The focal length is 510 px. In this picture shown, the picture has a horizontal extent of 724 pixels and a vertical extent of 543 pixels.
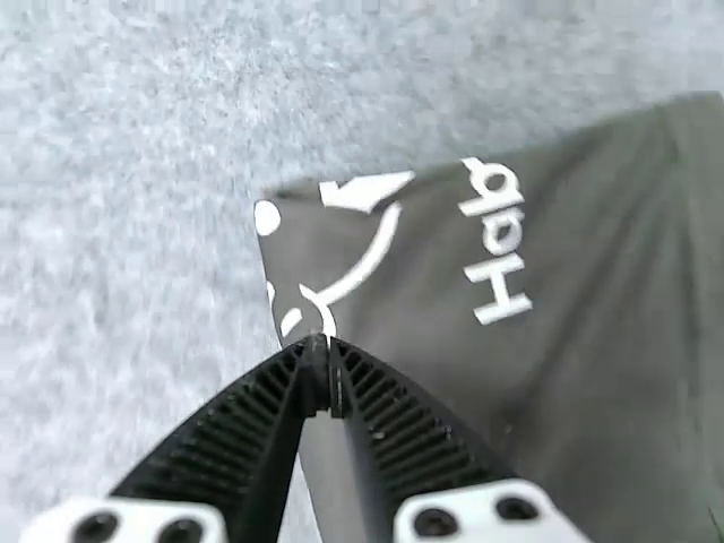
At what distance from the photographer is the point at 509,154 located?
0.170m

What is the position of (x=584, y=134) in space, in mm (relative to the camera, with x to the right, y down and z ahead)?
(79, -44, 173)

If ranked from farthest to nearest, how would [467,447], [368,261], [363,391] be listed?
[368,261]
[363,391]
[467,447]

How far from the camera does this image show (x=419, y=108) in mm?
171

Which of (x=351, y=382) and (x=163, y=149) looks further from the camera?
(x=163, y=149)

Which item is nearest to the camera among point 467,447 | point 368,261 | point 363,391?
point 467,447

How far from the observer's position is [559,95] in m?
0.172

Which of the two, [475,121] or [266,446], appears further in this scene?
[475,121]

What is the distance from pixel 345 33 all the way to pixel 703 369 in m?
0.165

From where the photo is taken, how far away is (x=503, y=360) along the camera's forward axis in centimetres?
17.4

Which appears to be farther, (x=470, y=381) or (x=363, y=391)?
(x=470, y=381)

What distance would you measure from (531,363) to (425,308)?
0.041 metres

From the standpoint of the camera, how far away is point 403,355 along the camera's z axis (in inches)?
6.70

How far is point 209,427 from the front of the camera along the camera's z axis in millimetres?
95

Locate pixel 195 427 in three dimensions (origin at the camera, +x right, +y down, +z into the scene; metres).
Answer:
(-0.028, 0.029, 0.094)

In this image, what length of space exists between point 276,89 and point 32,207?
90 mm

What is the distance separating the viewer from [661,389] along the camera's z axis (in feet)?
0.580

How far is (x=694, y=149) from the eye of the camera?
0.176 m

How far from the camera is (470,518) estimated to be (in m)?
0.071

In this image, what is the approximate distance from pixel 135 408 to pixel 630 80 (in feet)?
0.658

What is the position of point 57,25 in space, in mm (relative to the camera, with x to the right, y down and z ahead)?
(-93, -77, 165)

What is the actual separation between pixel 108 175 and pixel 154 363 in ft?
0.212
